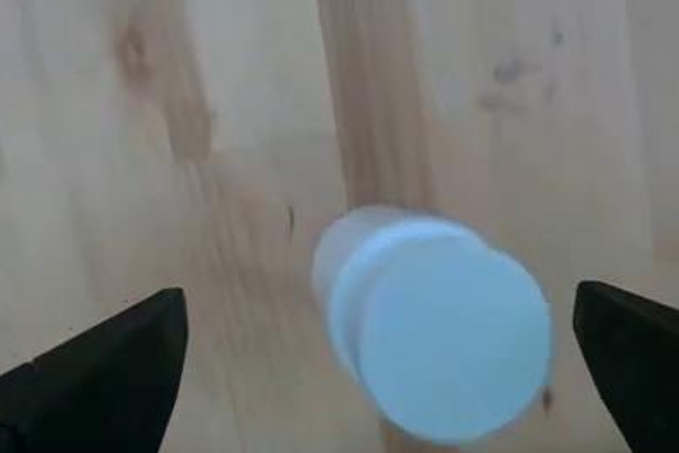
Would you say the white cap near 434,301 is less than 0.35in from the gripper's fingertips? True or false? False
